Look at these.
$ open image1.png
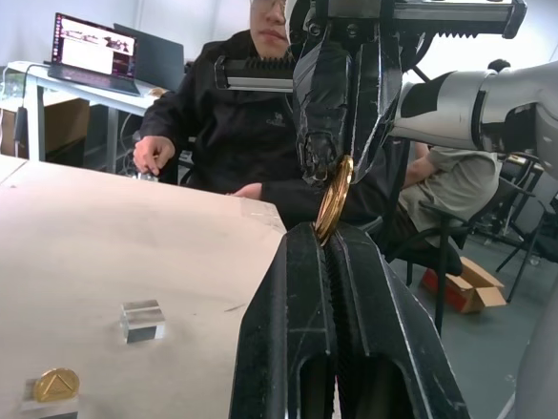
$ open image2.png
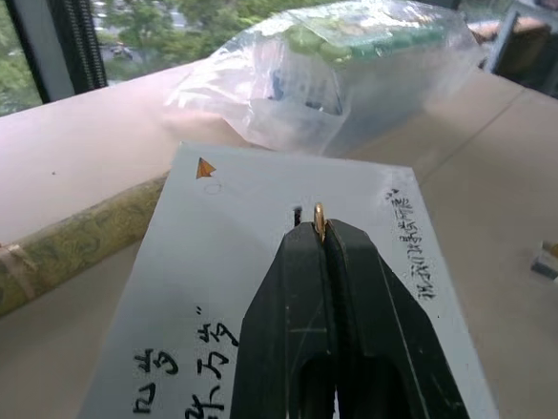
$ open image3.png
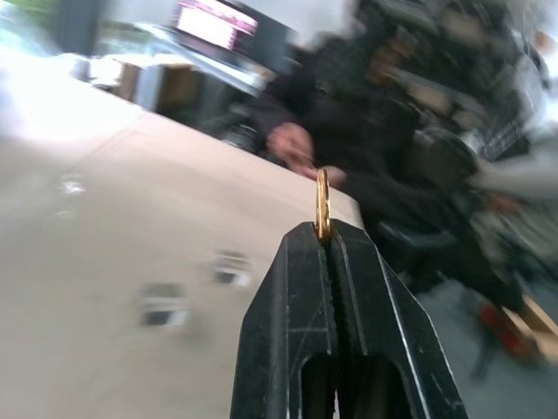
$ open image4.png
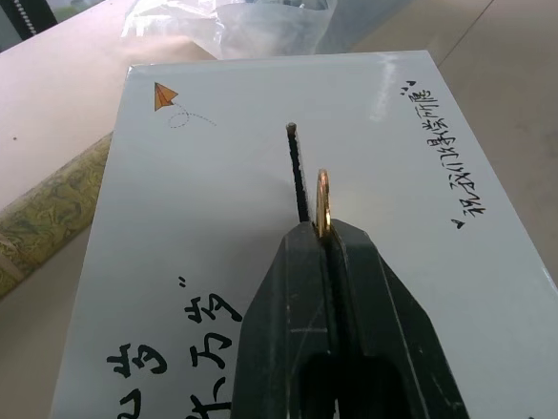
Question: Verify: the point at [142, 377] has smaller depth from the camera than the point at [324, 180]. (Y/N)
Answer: Y.

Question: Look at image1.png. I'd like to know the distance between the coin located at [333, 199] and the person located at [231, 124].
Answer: About 84.8 cm.

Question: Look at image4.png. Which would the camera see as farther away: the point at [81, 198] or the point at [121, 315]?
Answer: The point at [81, 198].

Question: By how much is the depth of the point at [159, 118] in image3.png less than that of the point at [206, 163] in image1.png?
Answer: 33.7 cm.

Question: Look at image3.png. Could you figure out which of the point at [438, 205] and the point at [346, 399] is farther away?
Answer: The point at [438, 205].

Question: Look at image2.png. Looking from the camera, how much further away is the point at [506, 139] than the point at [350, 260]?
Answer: About 43.1 cm.

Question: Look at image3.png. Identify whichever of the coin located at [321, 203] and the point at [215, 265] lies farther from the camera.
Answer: The point at [215, 265].

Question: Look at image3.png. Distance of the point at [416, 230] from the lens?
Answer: About 85.1 cm.

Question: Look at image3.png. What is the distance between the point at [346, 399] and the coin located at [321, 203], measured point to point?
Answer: About 5.1 cm.

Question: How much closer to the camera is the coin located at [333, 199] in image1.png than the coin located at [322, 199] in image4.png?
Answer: 2.0 cm.

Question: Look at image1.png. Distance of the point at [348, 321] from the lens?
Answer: About 6.1 cm.

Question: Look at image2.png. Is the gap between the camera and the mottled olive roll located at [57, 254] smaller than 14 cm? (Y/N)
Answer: N.

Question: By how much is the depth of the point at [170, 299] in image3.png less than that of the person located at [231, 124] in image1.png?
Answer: 60.2 cm.

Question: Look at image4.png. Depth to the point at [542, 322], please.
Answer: About 9.3 cm.

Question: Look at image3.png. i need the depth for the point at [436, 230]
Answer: About 85.6 cm.

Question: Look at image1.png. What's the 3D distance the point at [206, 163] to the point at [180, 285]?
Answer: About 63.4 cm.

